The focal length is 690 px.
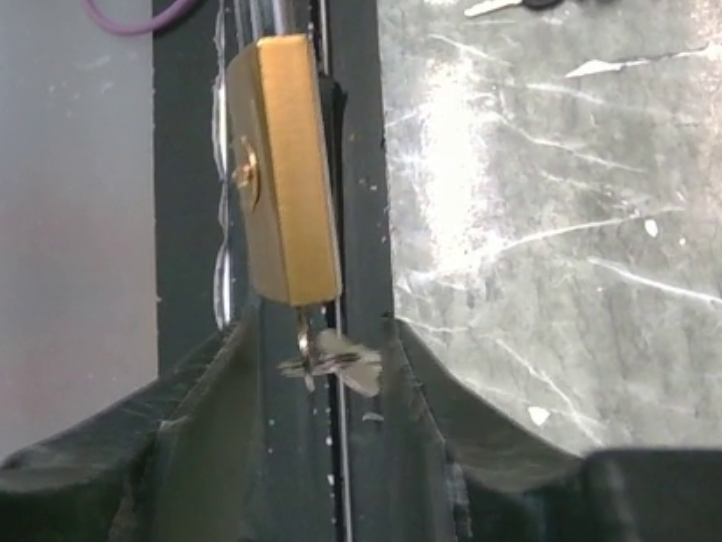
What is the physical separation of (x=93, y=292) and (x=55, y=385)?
2.68 inches

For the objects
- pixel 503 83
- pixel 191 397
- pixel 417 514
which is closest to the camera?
pixel 417 514

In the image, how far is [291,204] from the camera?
0.116 metres

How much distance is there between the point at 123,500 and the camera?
6.2cm

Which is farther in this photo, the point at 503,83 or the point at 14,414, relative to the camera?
the point at 14,414

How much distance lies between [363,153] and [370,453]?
0.169 metres

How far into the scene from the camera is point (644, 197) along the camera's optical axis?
33.8cm

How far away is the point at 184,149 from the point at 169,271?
0.256 ft

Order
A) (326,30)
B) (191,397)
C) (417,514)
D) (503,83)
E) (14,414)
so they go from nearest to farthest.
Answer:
1. (417,514)
2. (191,397)
3. (503,83)
4. (326,30)
5. (14,414)

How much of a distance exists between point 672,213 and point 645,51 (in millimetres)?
83

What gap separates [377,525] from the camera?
0.374 m

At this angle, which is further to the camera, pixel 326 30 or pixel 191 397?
pixel 326 30

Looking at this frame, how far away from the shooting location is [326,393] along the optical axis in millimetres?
388

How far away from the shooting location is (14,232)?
487 millimetres

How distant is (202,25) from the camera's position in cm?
44.3

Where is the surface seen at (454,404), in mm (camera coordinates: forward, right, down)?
(98, 13, 19)

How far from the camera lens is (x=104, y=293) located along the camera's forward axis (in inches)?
17.70

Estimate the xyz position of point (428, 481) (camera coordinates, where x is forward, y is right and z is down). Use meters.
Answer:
(0.070, 0.007, 0.021)

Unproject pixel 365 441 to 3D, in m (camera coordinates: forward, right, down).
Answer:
(0.382, 0.002, 0.093)

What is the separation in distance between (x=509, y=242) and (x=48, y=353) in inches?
12.41

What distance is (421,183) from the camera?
381mm

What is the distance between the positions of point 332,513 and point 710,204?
24.9 centimetres
